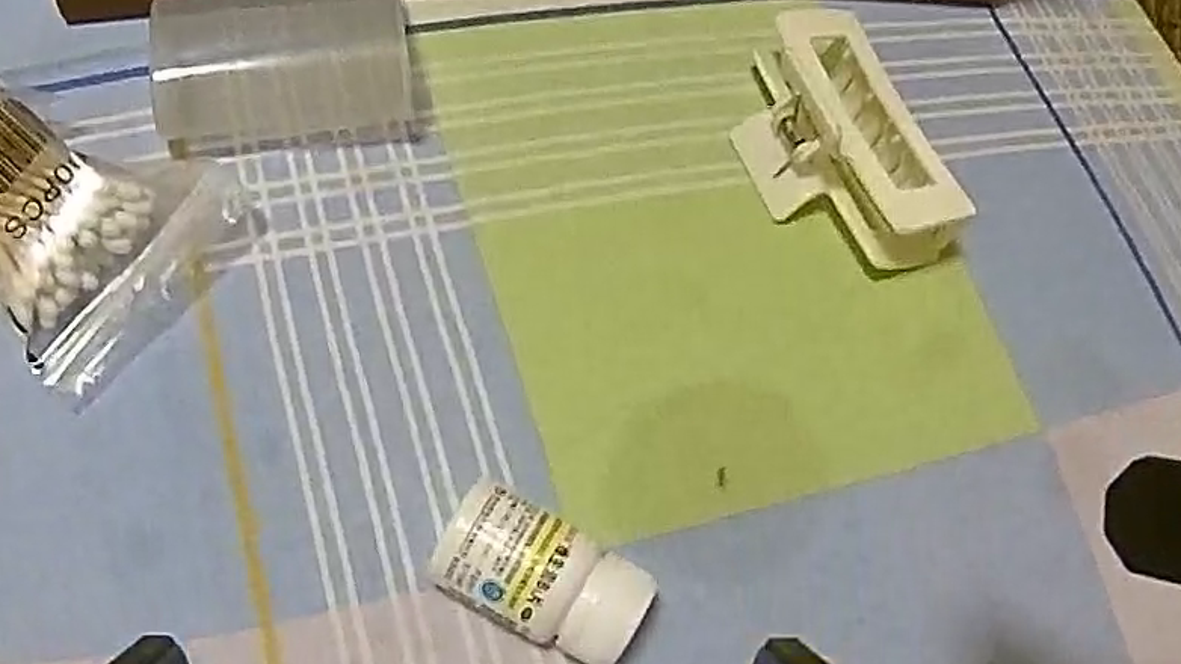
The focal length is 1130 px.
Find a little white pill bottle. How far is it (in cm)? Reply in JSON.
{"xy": [505, 553], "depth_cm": 24.2}
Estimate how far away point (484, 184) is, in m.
0.319
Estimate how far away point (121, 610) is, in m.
0.253
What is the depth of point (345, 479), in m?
0.274
